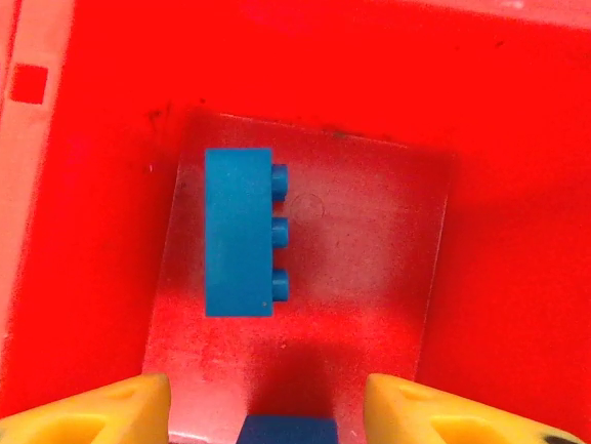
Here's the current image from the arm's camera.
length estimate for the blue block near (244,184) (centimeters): 5
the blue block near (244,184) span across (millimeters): 23
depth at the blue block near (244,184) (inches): 4
